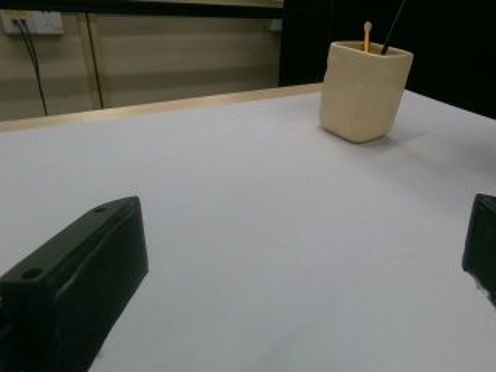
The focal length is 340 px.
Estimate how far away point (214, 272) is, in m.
0.22
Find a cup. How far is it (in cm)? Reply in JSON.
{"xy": [366, 78], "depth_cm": 38.2}
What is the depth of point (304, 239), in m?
0.26
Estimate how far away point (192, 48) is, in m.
1.56
